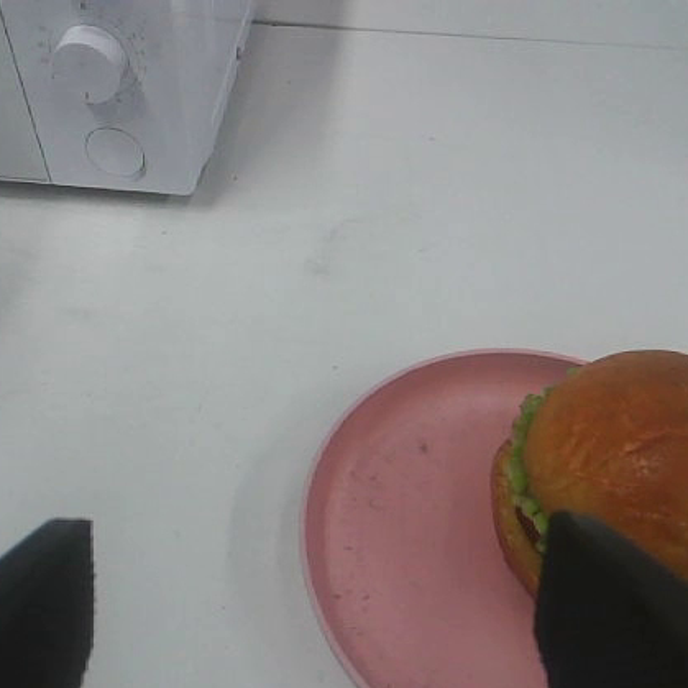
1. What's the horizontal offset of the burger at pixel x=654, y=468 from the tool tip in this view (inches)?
Looks like 4.7 inches to the right.
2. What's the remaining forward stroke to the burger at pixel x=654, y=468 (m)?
The burger at pixel x=654, y=468: 0.150 metres.
